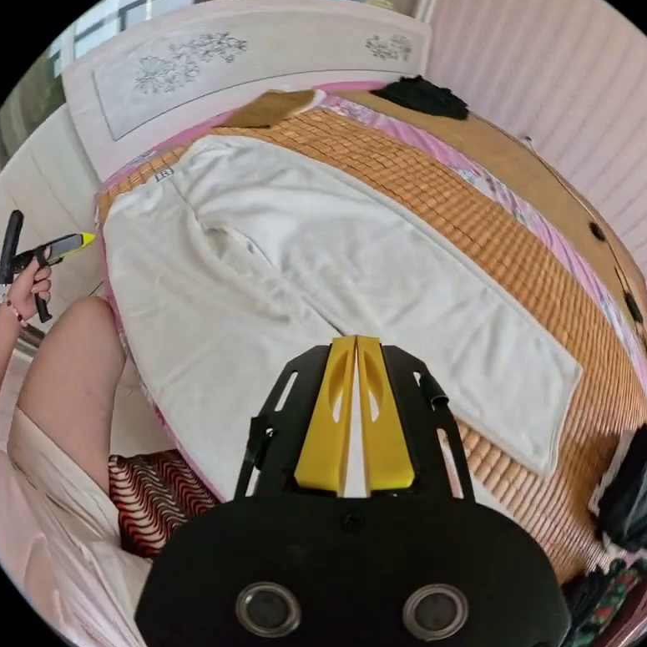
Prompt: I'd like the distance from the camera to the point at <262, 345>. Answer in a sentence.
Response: It's roughly 29.0 cm from the lens.

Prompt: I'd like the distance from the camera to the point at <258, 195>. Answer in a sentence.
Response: It's roughly 39.7 cm from the lens.

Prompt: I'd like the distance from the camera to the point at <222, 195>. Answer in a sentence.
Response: It's roughly 39.4 cm from the lens.

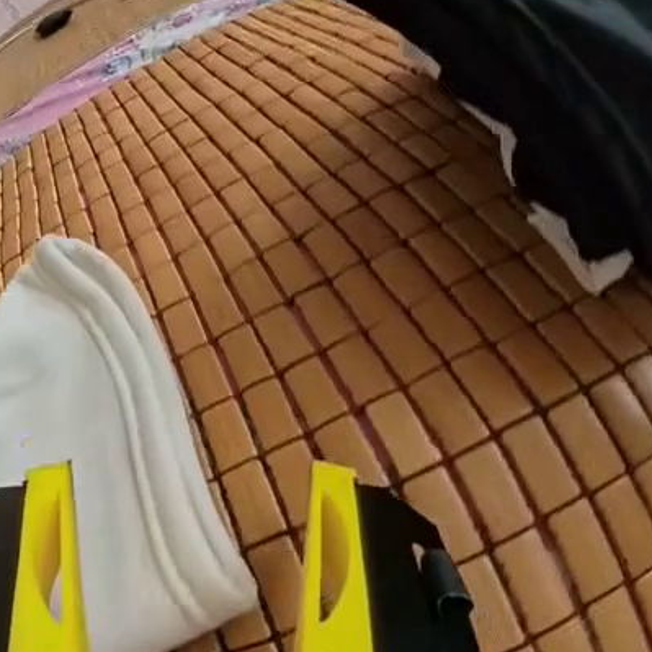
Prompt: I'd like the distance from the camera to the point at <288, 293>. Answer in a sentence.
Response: It's roughly 25.4 cm from the lens.

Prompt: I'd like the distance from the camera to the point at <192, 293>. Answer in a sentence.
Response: It's roughly 27.0 cm from the lens.

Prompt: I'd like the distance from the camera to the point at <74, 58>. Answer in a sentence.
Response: It's roughly 61.9 cm from the lens.

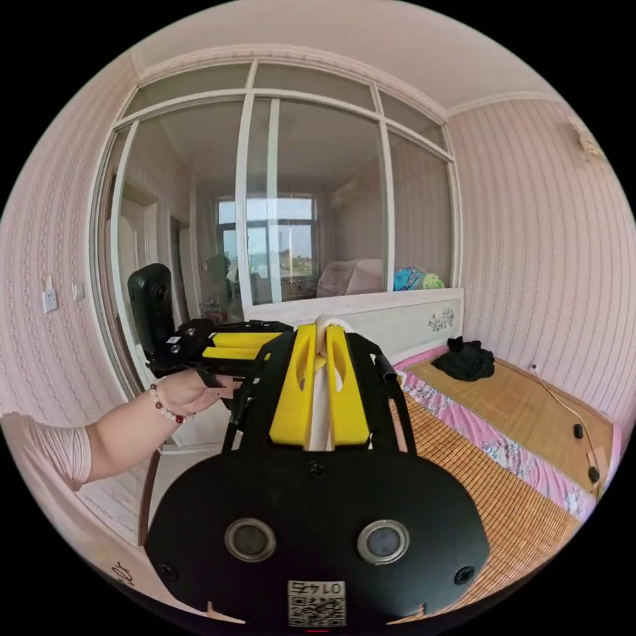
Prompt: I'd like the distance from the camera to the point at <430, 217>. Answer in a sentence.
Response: It's roughly 158.3 cm from the lens.

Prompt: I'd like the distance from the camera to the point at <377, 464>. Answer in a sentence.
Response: It's roughly 4.5 cm from the lens.

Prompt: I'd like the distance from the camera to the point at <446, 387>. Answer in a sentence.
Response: It's roughly 96.5 cm from the lens.

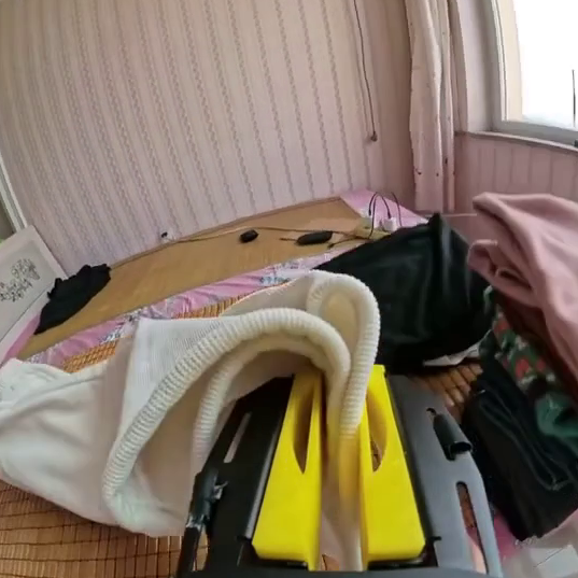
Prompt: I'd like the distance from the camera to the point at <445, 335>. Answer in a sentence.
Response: It's roughly 47.3 cm from the lens.

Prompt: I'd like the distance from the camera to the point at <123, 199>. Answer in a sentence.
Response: It's roughly 179.3 cm from the lens.

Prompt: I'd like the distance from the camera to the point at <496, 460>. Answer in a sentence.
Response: It's roughly 29.5 cm from the lens.

